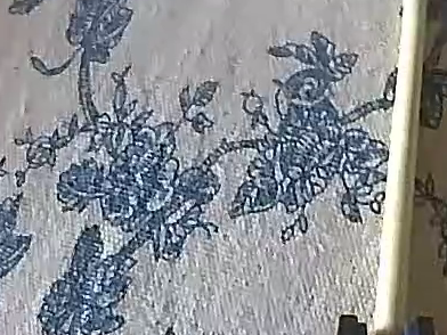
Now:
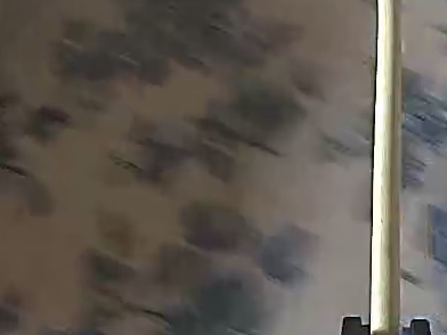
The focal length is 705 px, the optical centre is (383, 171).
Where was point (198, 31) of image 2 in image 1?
out of view
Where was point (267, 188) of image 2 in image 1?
out of view
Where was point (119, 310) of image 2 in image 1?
out of view
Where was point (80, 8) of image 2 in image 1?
out of view
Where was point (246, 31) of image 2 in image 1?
out of view
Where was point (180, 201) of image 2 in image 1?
out of view
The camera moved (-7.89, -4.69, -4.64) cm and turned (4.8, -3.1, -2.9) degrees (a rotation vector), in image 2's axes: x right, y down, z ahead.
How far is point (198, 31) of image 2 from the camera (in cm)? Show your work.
In image 1: out of view, so can't triangulate
Depth by eye ≈ 25.5 cm
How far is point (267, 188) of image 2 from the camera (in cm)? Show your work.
In image 1: out of view, so can't triangulate
Depth by eye ≈ 22.3 cm
